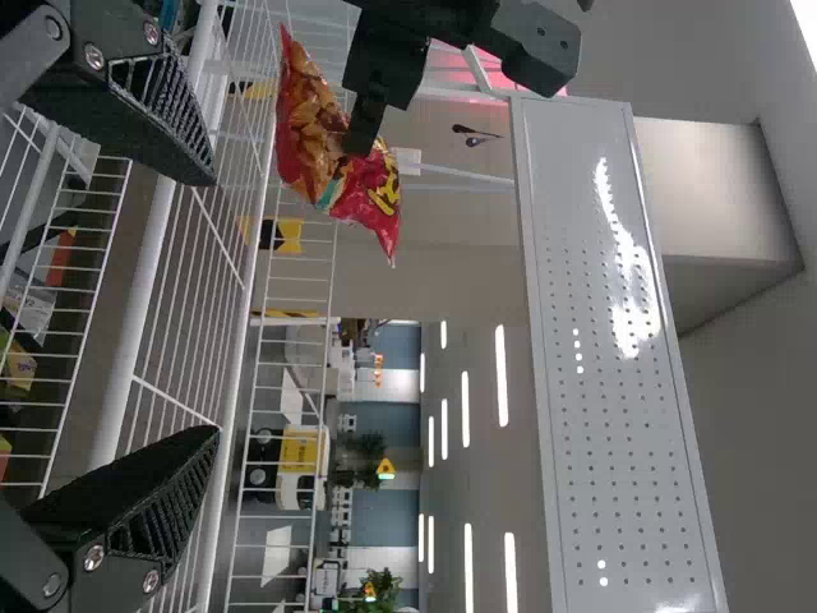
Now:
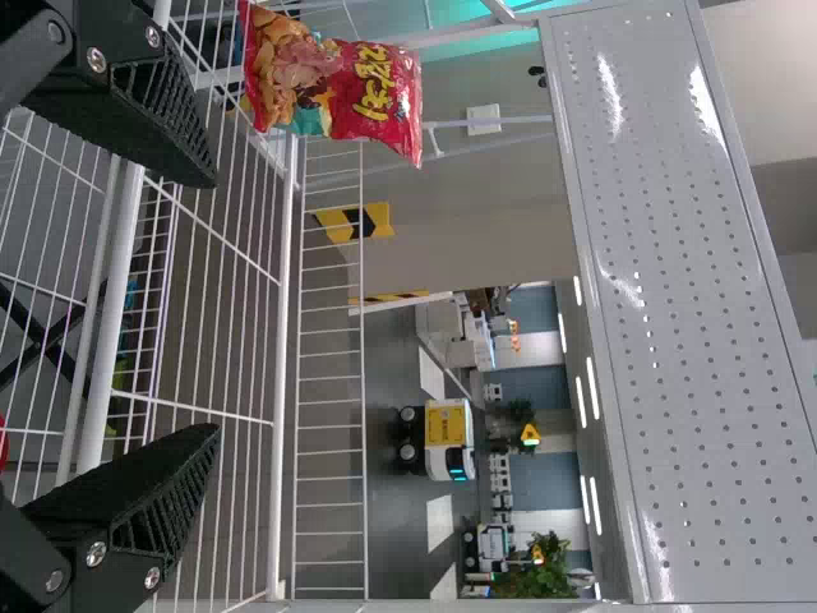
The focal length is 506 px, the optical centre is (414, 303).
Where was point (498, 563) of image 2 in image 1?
[329, 600]
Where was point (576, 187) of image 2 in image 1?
[531, 248]
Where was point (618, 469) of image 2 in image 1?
[549, 498]
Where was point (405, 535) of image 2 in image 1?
[241, 566]
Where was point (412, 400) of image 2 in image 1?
[270, 422]
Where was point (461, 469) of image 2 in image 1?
[310, 499]
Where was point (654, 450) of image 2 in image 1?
[578, 483]
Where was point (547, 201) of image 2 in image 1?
[452, 248]
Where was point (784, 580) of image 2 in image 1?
[665, 596]
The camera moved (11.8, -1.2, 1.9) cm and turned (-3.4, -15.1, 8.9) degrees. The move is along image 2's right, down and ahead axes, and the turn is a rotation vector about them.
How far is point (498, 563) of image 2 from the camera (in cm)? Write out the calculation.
Match in image 1: (329, 600)
Lens distortion: small
Corrected for the turn = (329, 600) rotated by (3.4, 15.1, -8.9) degrees = (507, 561)
Disparity in x = 507 - 498 = 9 px, too small to triangulate
Depth by eye ≈ 778.3 cm
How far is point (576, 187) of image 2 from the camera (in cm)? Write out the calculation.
Match in image 1: (531, 248)
Lens distortion: small
Corrected for the turn = (531, 248) rotated by (3.4, 15.1, -8.9) degrees = (672, 179)
Disparity in x = 672 - 576 = 96 px
Pixels from centre = 672 - 414 = 258 px
Depth = (focal length × move right - pixels from centre × move ahead) / disparity = (506 × 11.8 - 258 × 1.9) / 96 = (5970.8 - 490.2) / 96 = 5480.6 / 96 = 57.1 cm
